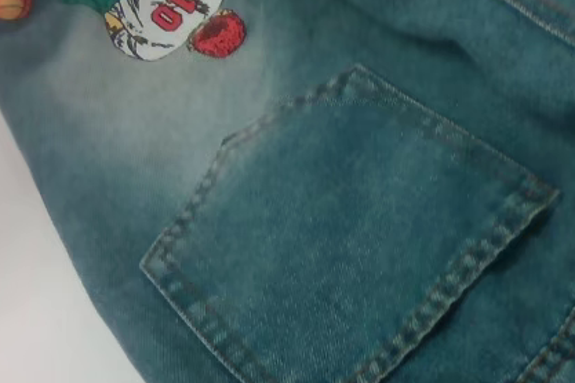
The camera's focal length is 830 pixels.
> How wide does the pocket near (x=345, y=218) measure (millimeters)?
Maybe 120 mm.
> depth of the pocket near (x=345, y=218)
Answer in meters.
0.307 m from the camera.
